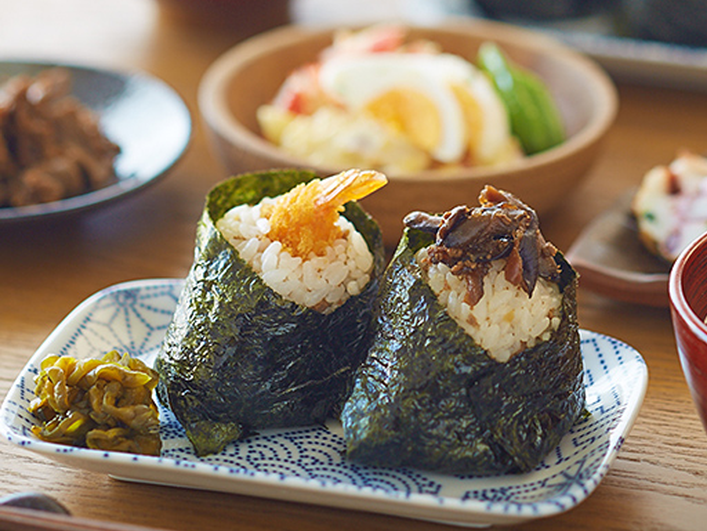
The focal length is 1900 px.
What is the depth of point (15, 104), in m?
0.606
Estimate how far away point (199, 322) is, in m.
0.506
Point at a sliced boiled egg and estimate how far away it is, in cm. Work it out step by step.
Position in the image: (424, 101)
Edges: (325, 61), (510, 136)
Span in the image = sqrt((510 - 325)^2 + (136 - 61)^2) = 200 px
True span ≈ 6.5 cm
Depth = focal length * true span / span in the image = 1900 * 6.5 / 200 = 61.8 cm
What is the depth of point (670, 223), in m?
0.582
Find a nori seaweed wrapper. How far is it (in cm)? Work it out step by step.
Position in the image: (257, 333)
Edges: (218, 450), (301, 170)
Span in the image = sqrt((301 - 218)^2 + (450 - 170)^2) = 292 px
True span ≈ 7.7 cm
Depth = focal length * true span / span in the image = 1900 * 7.7 / 292 = 50.1 cm
